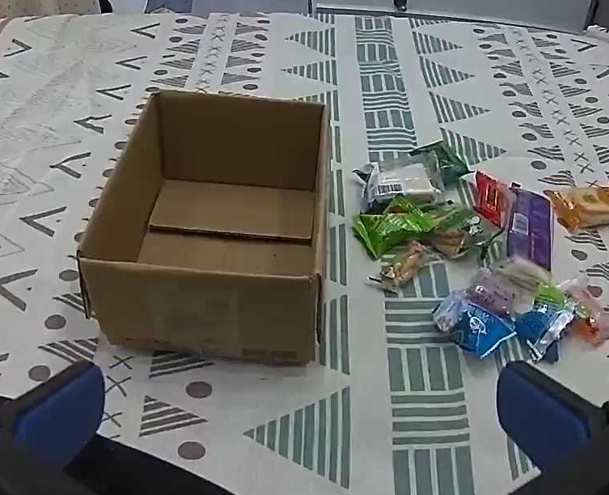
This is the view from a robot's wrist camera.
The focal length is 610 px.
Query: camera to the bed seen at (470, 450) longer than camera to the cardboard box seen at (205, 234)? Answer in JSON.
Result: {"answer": false}
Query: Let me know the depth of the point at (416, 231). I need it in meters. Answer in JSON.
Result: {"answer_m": 0.489}
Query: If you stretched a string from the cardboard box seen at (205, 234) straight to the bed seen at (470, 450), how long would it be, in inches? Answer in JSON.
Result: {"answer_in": 10.5}
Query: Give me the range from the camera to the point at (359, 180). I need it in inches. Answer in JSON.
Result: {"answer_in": 22.1}
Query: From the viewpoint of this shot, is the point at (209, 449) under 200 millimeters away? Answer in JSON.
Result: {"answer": false}
